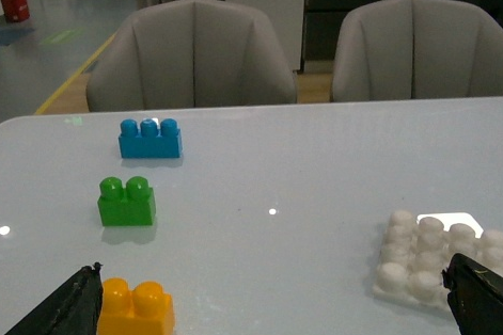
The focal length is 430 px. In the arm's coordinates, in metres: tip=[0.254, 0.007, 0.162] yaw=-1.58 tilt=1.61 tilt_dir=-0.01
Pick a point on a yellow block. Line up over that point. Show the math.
Yellow block: at (137, 313)
Where the gripper would land: below the image
Error right in the image ≈ -0.079 m
Error up in the image ≈ 0.185 m
Image right, in the arm's axes = (cos(yaw), sin(yaw)) = (cos(-1.58), sin(-1.58)) = (-0.009, -1.000)
Image up, in the arm's axes = (-sin(yaw), cos(yaw)) = (1.000, -0.009)
Move = error right × image right + error up × image up = -0.079 × (-0.009, -1.000) + 0.185 × (1.000, -0.009) = (0.186, 0.077) m
New position = tip + move = (0.254, 0.007) + (0.186, 0.077) = (0.440, 0.084) m
Length of the move = √(0.186² + 0.077²) = 0.201 m
Already lined up (within 0.02 m)? 0.201 ≥ 0.02, so no
